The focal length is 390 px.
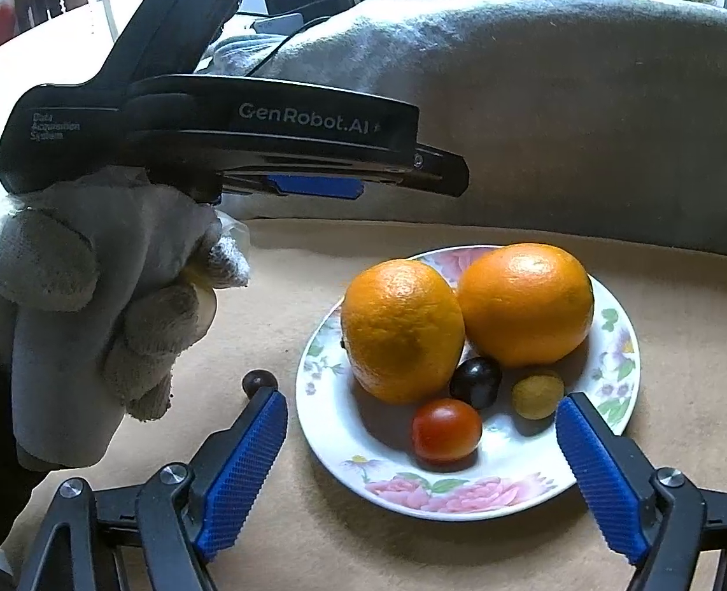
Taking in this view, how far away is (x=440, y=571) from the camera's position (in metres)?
0.136

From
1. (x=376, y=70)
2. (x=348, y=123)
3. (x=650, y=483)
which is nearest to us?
(x=650, y=483)

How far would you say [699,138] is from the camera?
0.160 m

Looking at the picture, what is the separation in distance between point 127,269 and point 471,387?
0.512 ft

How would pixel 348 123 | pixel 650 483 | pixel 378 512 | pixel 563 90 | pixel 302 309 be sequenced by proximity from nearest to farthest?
pixel 650 483, pixel 348 123, pixel 378 512, pixel 563 90, pixel 302 309

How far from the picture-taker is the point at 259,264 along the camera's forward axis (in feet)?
1.244

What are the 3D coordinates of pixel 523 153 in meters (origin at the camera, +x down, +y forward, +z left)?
(-0.096, 0.235, -0.105)

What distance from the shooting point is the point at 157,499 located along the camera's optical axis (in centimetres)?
6.7

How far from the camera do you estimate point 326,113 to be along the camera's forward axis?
0.093 m

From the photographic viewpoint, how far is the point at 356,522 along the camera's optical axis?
16.6 centimetres

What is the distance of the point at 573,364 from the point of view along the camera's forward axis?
0.595 feet

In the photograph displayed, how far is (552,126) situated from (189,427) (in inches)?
12.36

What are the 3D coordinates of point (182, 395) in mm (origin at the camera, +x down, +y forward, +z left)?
(75, 271, 140)

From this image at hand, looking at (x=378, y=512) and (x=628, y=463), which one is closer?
(x=628, y=463)

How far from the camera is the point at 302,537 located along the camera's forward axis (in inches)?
6.52

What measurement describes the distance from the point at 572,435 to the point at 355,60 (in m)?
0.273

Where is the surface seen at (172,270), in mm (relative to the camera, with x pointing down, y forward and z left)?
(-8, 122, 65)

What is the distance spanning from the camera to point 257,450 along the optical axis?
98 millimetres

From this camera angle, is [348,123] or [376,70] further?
[376,70]

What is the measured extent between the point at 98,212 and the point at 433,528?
0.175 m

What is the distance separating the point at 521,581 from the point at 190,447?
210mm

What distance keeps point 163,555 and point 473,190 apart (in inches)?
10.87
